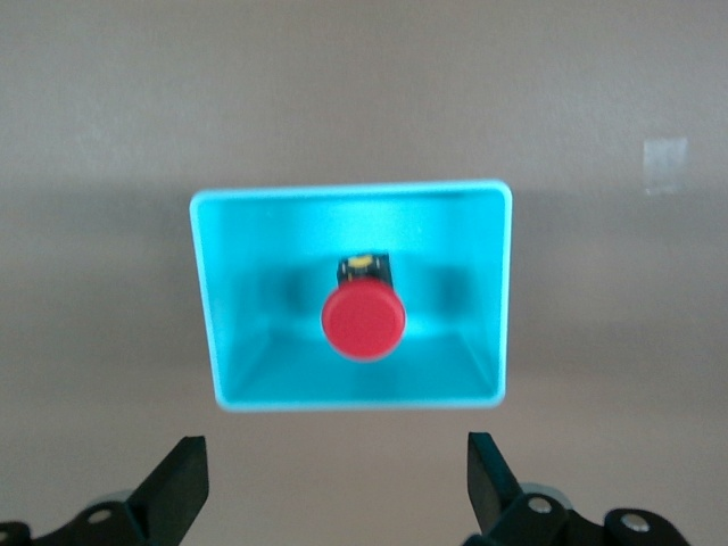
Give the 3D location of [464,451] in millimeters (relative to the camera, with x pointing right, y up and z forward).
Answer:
(68, -121, 307)

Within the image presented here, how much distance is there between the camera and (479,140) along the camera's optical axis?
25.5 centimetres

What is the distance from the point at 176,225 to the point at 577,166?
0.244 meters

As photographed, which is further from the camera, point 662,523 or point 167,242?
point 167,242

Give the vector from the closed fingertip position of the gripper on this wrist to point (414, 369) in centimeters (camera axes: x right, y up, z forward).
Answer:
(3.7, 1.0, 8.8)

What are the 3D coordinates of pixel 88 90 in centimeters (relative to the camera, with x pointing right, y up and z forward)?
(-16.3, 10.9, 25.4)

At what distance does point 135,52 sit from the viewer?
0.816 ft

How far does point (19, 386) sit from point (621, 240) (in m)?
0.410

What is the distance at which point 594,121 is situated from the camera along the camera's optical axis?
0.250 metres

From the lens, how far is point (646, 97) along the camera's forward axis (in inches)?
9.69

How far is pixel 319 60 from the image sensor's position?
0.247 m

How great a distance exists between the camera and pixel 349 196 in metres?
0.262

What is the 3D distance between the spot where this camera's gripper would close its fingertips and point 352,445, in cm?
15.4

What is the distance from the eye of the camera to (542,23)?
23.9 centimetres

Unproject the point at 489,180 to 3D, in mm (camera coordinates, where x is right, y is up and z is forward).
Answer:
(72, 58, 260)

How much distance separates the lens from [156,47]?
0.812 feet

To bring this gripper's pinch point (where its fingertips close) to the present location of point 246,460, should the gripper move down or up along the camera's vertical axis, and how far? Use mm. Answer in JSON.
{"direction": "down", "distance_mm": 68}

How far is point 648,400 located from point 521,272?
0.419ft

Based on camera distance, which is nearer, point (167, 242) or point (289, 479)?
point (167, 242)

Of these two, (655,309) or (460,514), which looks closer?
(655,309)

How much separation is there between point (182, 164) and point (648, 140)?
10.78 inches

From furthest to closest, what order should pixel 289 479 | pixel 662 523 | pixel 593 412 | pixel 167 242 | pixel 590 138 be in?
pixel 289 479 > pixel 593 412 > pixel 167 242 > pixel 590 138 > pixel 662 523

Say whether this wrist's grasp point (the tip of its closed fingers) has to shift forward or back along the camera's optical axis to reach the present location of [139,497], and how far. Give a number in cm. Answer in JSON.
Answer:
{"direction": "back", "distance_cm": 5.0}

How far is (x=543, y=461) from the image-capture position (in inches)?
12.06

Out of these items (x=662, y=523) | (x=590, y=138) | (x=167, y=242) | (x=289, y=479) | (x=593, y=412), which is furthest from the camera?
(x=289, y=479)

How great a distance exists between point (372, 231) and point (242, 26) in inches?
5.34

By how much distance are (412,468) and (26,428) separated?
27.6 cm
